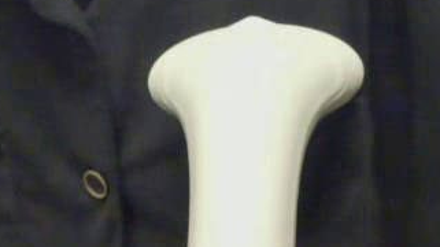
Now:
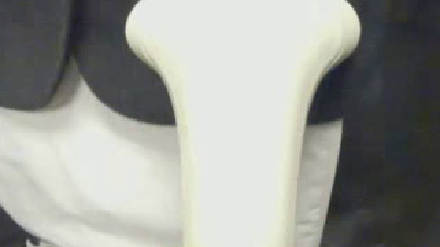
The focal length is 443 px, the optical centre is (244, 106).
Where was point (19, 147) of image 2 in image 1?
out of view
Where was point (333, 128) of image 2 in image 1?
out of view
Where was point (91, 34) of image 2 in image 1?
out of view
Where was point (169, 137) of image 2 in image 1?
out of view
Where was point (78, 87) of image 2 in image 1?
out of view
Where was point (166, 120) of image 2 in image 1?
out of view
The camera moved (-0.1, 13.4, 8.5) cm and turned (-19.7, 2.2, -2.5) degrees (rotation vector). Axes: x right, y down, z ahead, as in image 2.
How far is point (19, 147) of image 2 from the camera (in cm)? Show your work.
Same point in image 1: out of view, so can't triangulate
Estimated depth ≈ 33.3 cm
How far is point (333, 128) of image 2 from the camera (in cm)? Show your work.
Same point in image 1: out of view, so can't triangulate
Estimated depth ≈ 26.3 cm
